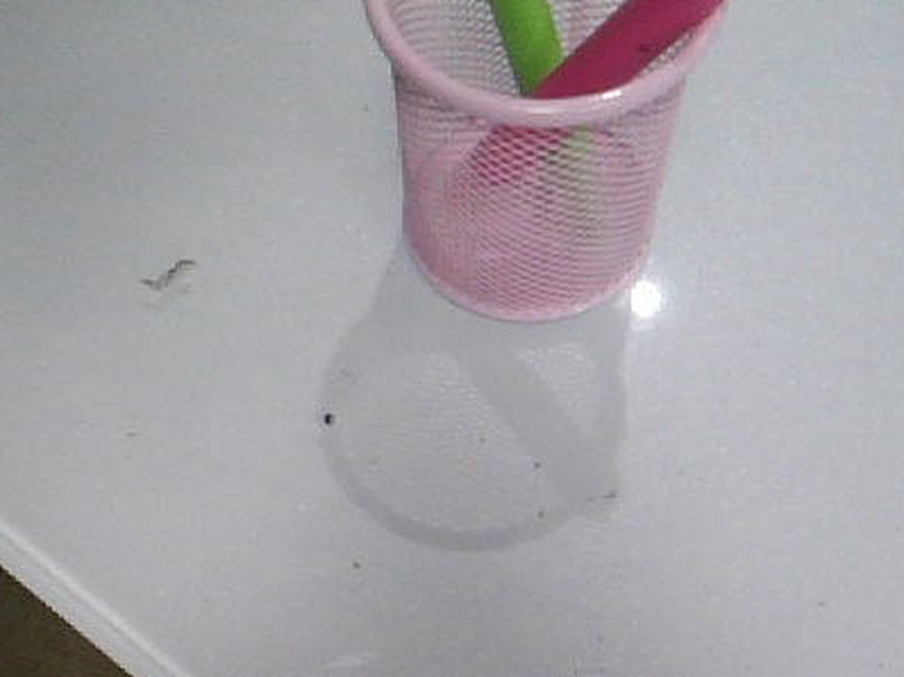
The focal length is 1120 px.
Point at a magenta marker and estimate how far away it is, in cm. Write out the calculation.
Position in the image: (625, 44)
Opposite edges: (625, 3), (666, 46)
Size in pixels = √((666 - 625)² + (46 - 3)²) = 59 px
Real size ≈ 1.4 cm
Distance from the camera = focal length × real size / size in pixels = 1120 × 1.4 / 59 = 26.6 cm
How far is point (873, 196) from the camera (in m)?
0.37
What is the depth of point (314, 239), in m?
0.37
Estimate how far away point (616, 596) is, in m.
0.32
